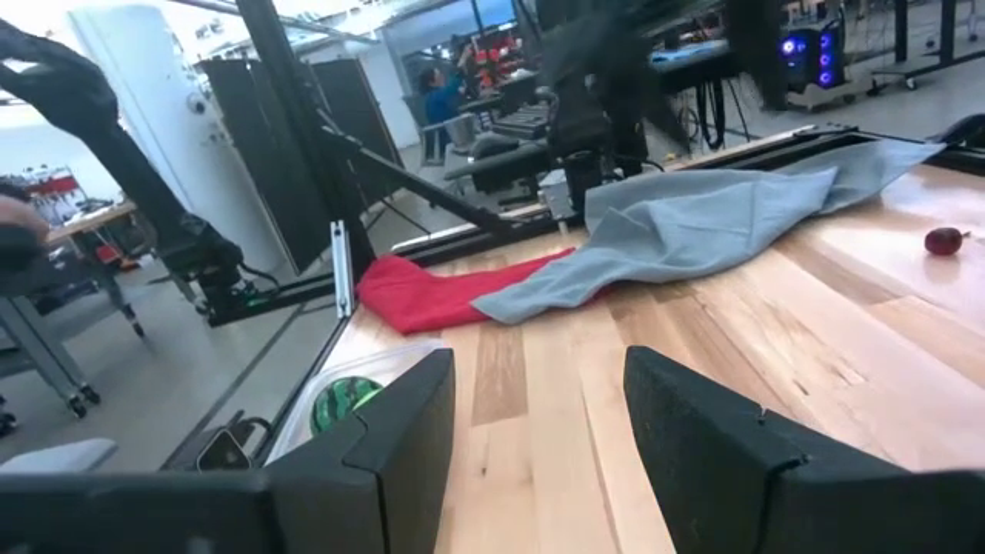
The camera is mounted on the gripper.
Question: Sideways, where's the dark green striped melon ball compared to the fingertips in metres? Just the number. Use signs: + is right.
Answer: -0.116

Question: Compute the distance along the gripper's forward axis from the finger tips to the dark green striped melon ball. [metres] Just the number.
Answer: 0.215

